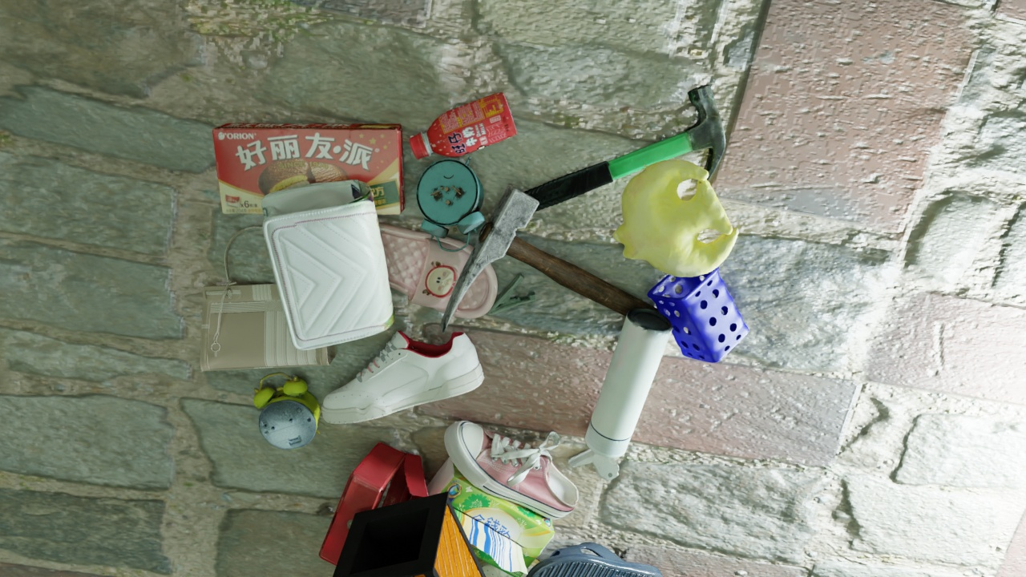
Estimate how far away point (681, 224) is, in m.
0.95
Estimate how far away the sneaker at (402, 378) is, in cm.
105.6
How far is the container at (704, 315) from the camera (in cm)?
104.1
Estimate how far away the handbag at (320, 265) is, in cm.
94.8
